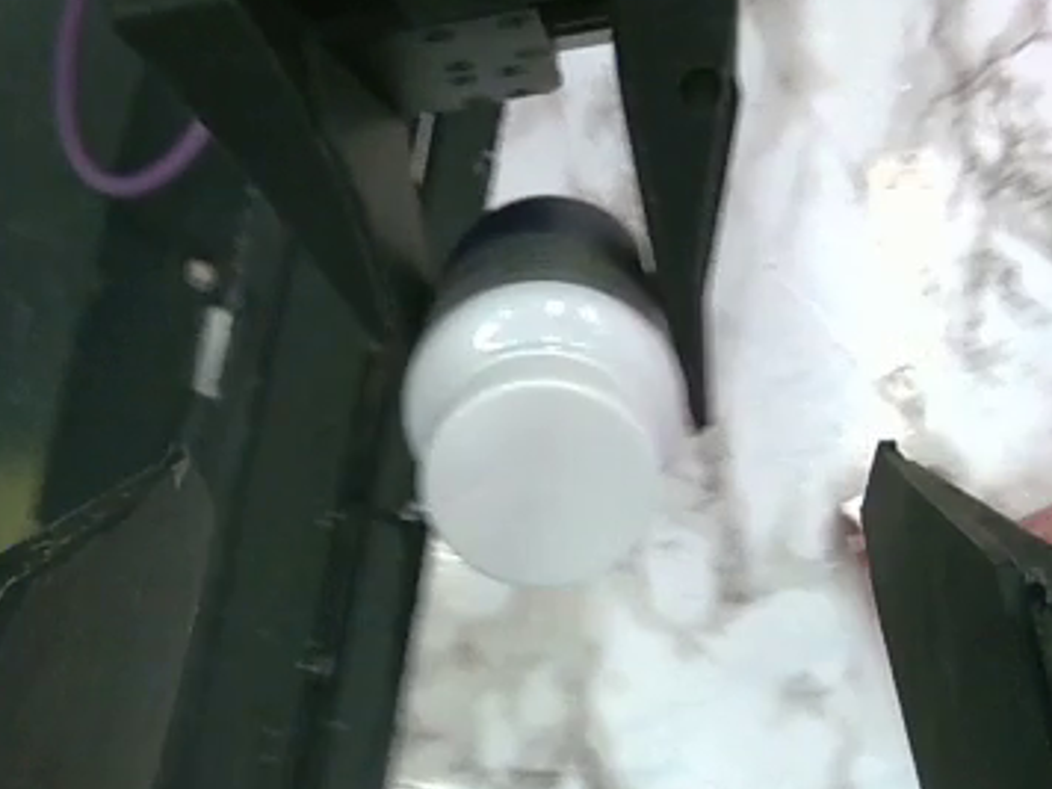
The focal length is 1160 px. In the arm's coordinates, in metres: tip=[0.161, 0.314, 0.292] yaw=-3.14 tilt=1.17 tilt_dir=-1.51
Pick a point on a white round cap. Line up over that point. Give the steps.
White round cap: at (545, 388)
Going straight down, the gripper lands at: (578, 533)
Offset right in the image: about -0.003 m
Offset up in the image: about 0.020 m
Image right, in the arm's axes = (cos(yaw), sin(yaw)) = (cos(-3.14), sin(-3.14)) = (-1.000, -0.002)
Image up, in the arm's axes = (-sin(yaw), cos(yaw)) = (0.002, -1.000)
Move = offset right * image right + offset up * image up = -0.003 * (-1.000, -0.002) + 0.020 * (0.002, -1.000) = (0.003, -0.020) m
Target = tip + move = (0.161, 0.314) + (0.003, -0.020) = (0.164, 0.294) m
Distance to move = sqrt(0.003^2 + (-0.020)^2) = 0.02022 m
Already lined up (within 0.02 m)? 0.02022 >= 0.02, so no
